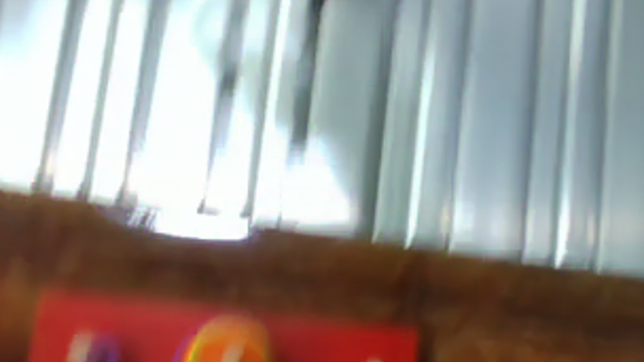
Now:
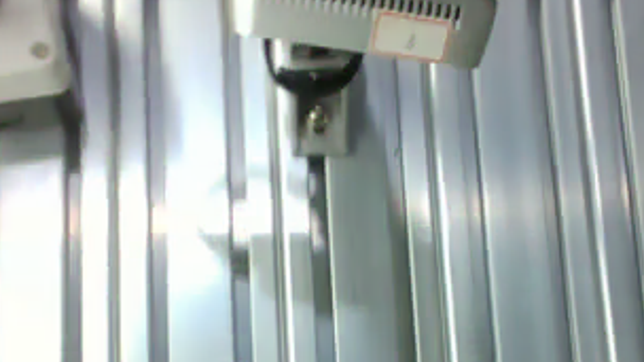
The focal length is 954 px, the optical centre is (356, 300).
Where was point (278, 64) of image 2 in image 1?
out of view
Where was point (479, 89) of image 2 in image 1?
out of view
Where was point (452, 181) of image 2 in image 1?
[440, 40]
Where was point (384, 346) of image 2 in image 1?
[350, 178]
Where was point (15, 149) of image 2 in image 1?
out of view
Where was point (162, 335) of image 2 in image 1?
[141, 128]
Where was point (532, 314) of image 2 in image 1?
[494, 175]
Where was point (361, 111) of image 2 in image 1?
out of view
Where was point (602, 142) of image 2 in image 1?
[587, 32]
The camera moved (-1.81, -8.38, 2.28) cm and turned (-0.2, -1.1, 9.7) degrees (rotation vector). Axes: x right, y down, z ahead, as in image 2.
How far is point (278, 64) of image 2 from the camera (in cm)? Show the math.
Match in image 1: out of view, so can't triangulate
Depth by eye ~ 42.9 cm
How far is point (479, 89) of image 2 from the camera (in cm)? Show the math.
Match in image 1: out of view, so can't triangulate
Depth by eye ~ 48.3 cm
